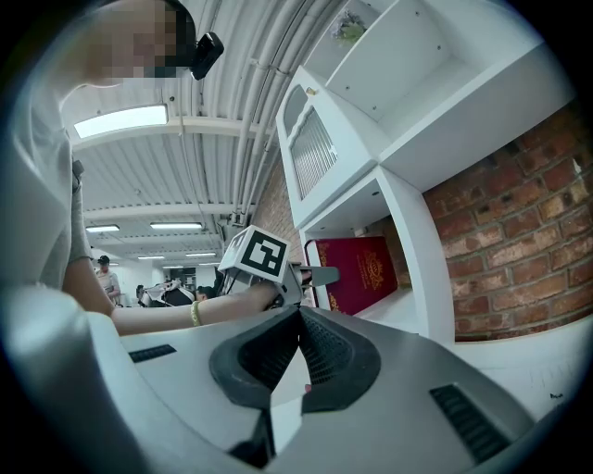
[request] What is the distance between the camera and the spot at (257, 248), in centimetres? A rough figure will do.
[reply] 17
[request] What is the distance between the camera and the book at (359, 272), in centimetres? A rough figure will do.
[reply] 30
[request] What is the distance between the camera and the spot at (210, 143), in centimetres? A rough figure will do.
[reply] 151
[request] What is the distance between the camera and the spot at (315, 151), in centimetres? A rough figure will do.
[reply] 33
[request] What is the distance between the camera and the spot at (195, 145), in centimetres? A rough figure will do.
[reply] 145
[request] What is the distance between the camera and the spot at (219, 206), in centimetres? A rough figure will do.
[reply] 282
